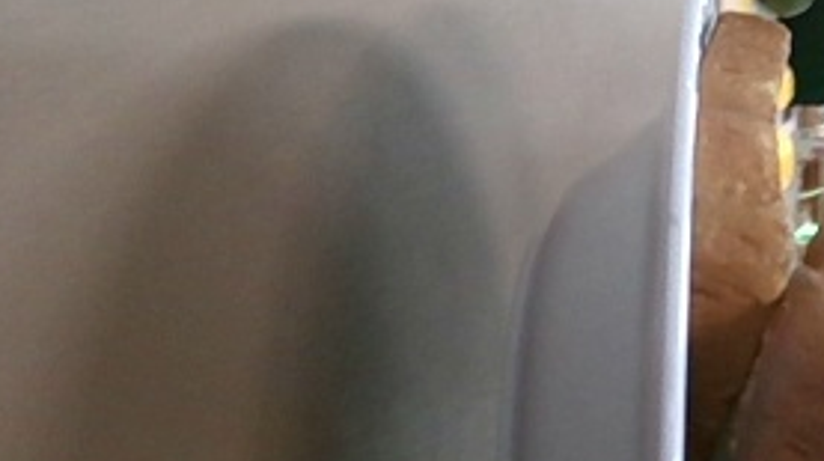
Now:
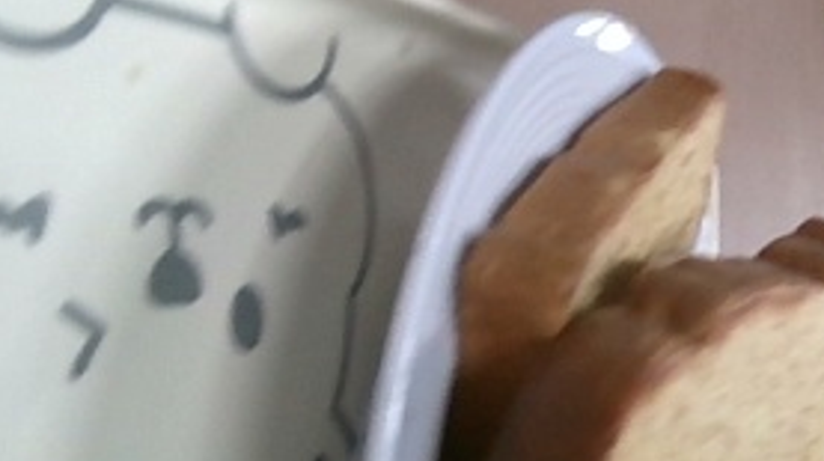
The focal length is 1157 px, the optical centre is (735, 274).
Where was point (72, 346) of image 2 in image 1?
out of view
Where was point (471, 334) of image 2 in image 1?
out of view
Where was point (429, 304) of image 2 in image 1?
out of view
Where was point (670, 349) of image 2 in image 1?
out of view
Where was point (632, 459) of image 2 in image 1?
out of view
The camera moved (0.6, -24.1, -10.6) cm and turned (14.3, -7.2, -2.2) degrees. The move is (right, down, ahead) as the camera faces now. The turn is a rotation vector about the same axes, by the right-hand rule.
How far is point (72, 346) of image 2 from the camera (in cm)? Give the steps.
In image 1: out of view, so can't triangulate
Depth by eye ≈ 15.1 cm
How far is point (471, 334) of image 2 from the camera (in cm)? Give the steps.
In image 1: out of view, so can't triangulate
Depth by eye ≈ 18.9 cm
